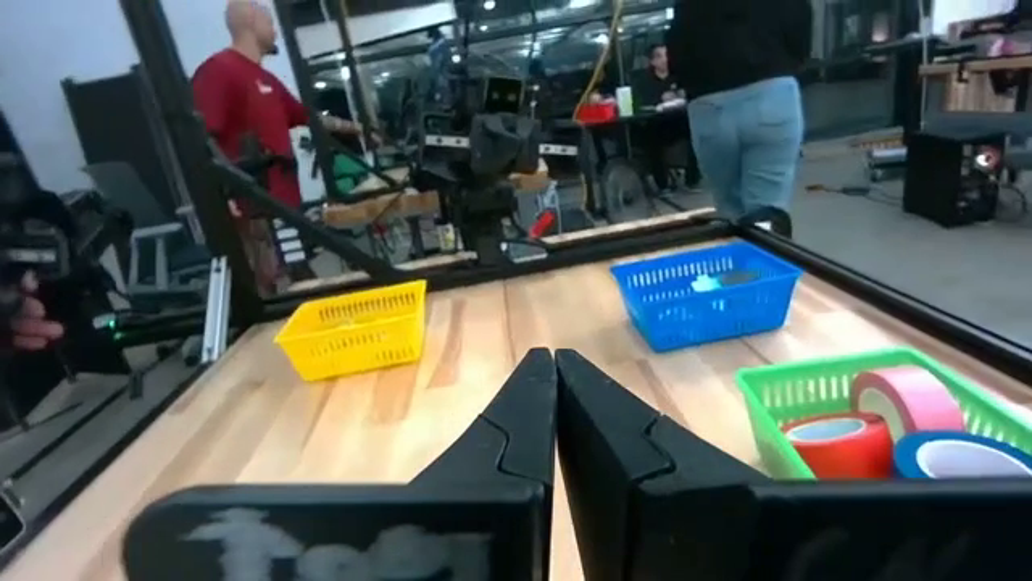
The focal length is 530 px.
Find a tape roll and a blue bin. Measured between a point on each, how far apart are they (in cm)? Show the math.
Tape roll: pixel (900, 394), depth ≈ 28.2 cm
Blue bin: pixel (682, 317), depth ≈ 47.8 cm
Offset across the image ≈ 6.4 cm
Depth offset = 47.8 − 28.2 = 19.6 cm
Distance = √(offset across the image² + depth offset²) = √(6.4² + 19.6²) = 20.6 cm
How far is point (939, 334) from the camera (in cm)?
43.1
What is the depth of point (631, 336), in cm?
53.3
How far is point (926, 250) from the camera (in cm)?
286.2
